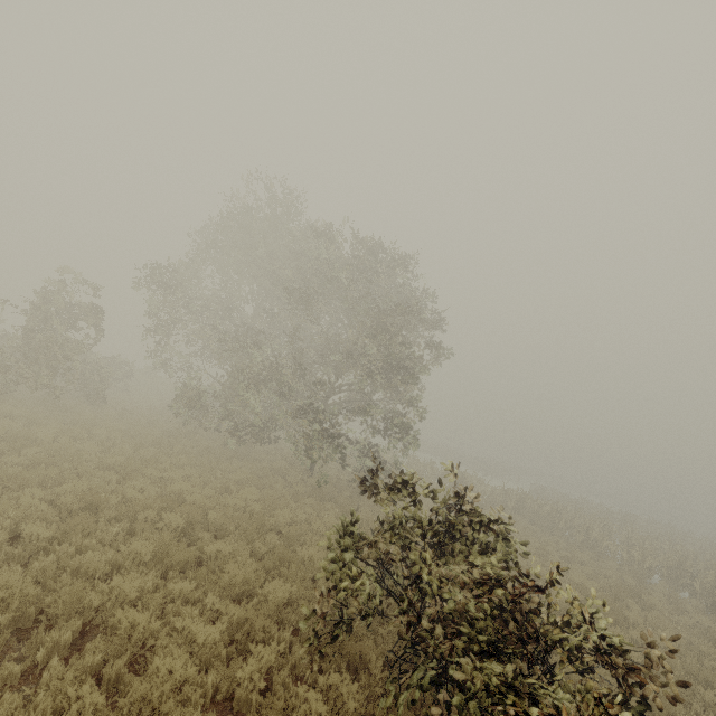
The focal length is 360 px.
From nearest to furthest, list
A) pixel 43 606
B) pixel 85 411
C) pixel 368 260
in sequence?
pixel 43 606 < pixel 368 260 < pixel 85 411

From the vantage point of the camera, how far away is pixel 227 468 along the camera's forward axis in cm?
1493

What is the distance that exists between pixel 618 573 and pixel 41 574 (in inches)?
821

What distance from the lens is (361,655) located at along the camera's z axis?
245 inches

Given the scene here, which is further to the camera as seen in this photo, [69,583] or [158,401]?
[158,401]

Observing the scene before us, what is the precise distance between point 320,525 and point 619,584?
1250 cm

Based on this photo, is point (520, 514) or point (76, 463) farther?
point (520, 514)

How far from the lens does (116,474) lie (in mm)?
10859

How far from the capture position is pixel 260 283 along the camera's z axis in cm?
1969

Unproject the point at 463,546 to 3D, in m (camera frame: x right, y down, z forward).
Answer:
(1.64, 2.92, 5.55)

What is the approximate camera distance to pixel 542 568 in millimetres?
12750

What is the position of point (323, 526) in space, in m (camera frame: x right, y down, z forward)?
(-1.09, 5.37, 11.42)

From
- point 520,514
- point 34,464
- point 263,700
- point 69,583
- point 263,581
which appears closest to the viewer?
point 263,700

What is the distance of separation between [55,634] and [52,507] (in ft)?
15.7

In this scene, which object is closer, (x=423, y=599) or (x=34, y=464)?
(x=423, y=599)

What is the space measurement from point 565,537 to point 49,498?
78.9 ft

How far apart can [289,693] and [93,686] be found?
2.57 meters

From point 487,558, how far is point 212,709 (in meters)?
4.37

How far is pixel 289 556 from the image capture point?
8516mm

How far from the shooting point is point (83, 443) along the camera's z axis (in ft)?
43.3

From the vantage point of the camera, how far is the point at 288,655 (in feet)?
19.4

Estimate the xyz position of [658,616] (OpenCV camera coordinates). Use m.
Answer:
(9.53, 8.22, 11.36)

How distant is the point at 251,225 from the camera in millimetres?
20109
